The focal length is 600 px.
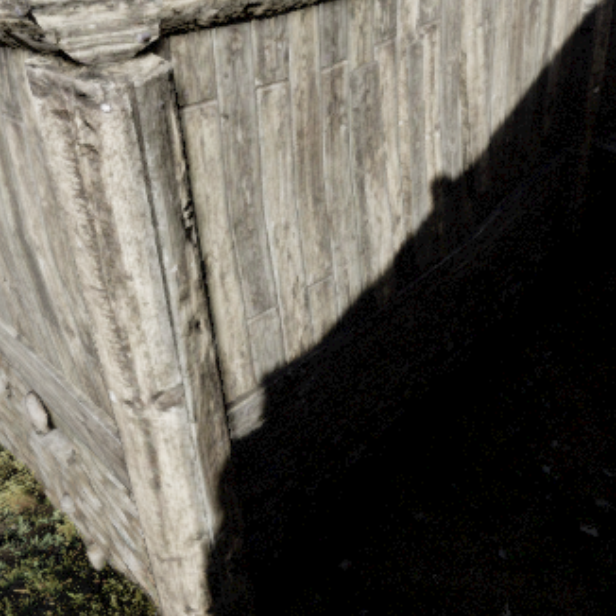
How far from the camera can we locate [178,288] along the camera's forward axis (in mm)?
2577

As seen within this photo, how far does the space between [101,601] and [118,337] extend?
9.22ft

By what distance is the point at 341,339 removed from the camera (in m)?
4.04

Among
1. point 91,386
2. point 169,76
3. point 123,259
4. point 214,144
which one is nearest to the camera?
point 169,76

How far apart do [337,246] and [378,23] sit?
134 centimetres

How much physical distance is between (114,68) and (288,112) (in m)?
1.13

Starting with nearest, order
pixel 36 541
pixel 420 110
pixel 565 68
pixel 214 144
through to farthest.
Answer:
pixel 214 144 → pixel 420 110 → pixel 36 541 → pixel 565 68

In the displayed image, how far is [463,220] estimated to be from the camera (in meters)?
4.82

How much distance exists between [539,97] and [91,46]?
14.1 feet

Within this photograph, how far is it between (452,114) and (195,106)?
2262 millimetres

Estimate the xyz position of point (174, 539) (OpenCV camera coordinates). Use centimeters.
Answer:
(-70, 116, 319)

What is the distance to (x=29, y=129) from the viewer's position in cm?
253

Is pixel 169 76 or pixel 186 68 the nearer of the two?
pixel 169 76

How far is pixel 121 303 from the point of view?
2.51 m

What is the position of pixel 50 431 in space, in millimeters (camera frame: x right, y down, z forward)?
(-1868, 874, 4267)

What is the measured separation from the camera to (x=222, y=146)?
2874 mm

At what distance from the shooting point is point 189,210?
2.53 m

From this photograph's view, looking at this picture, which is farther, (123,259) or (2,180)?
(2,180)

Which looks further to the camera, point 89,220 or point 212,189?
point 212,189

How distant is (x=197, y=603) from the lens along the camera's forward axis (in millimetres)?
3440

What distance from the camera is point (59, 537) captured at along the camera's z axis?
5.22m

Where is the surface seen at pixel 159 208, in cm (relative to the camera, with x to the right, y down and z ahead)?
(-61, -41, 237)

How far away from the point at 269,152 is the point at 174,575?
229 centimetres
